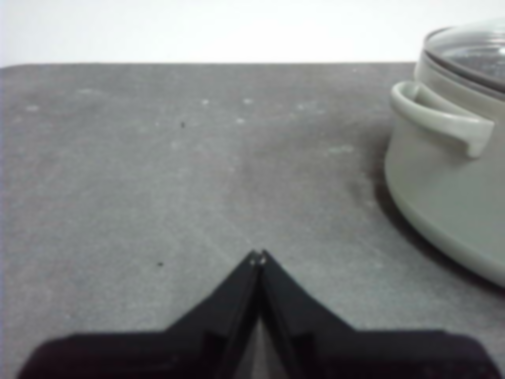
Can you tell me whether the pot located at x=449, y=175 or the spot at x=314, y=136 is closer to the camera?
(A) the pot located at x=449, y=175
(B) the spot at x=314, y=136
(A) the pot located at x=449, y=175
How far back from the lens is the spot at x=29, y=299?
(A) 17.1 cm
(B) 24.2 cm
(B) 24.2 cm
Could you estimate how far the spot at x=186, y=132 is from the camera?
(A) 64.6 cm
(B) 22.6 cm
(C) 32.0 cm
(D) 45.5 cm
(D) 45.5 cm
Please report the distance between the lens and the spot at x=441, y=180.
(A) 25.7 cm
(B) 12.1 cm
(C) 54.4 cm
(A) 25.7 cm
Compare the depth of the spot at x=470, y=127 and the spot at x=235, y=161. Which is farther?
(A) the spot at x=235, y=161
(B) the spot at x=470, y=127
(A) the spot at x=235, y=161
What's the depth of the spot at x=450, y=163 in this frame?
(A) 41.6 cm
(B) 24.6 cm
(B) 24.6 cm
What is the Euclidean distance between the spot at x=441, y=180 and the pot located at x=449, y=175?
0.8 cm
